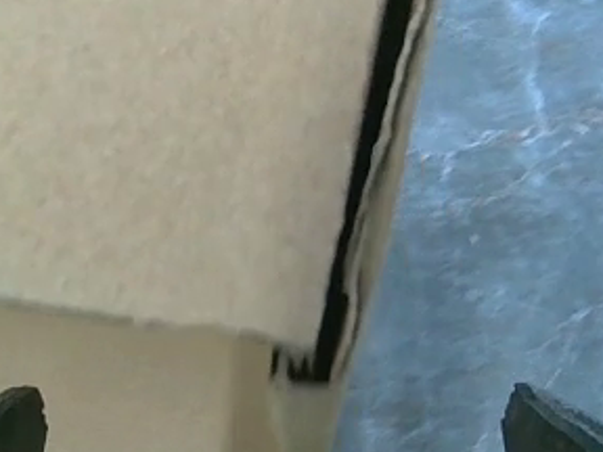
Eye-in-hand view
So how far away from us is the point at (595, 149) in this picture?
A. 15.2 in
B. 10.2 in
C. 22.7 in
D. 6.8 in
B

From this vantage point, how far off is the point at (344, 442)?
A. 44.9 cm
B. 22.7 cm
B

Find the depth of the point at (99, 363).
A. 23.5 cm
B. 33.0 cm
A

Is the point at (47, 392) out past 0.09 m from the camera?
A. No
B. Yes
B

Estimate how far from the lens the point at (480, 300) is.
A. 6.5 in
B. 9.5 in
B

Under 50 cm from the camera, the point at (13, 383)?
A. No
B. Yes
B

